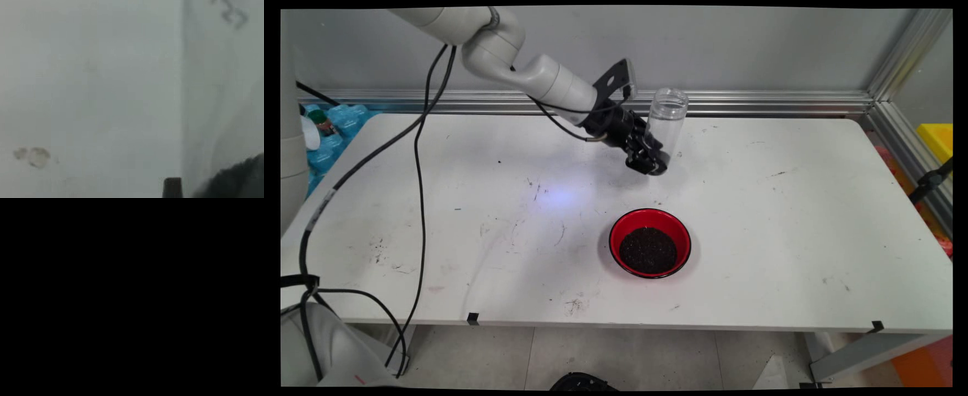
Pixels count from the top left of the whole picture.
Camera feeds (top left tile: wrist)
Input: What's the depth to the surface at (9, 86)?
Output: 36.4 cm.
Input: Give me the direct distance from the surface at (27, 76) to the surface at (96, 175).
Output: 8.3 cm.
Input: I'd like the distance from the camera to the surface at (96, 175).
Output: 32.5 cm.
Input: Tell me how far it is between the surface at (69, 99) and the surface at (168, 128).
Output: 6.4 cm.
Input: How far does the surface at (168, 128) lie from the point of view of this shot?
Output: 33.5 cm.
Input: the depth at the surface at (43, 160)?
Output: 33.4 cm.
